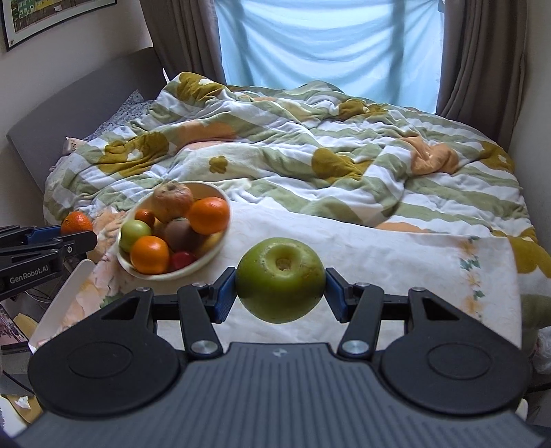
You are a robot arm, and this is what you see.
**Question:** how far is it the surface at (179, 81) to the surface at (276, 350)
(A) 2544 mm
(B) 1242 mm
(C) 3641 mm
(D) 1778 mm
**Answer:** (B) 1242 mm

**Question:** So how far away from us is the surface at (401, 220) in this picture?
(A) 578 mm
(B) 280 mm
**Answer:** (A) 578 mm

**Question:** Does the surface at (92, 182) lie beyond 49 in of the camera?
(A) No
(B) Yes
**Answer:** (A) No

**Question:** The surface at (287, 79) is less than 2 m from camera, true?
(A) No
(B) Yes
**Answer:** (B) Yes

